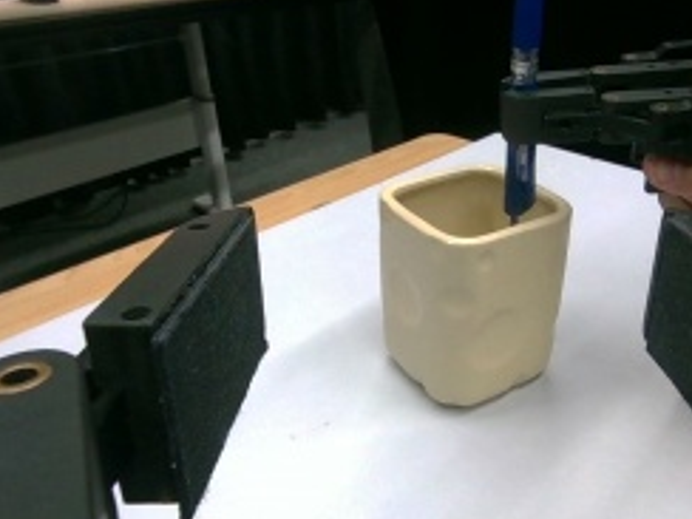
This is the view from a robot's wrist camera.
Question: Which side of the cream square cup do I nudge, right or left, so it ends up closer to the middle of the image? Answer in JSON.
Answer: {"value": "right"}

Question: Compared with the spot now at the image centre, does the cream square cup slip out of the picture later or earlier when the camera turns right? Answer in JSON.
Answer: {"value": "later"}

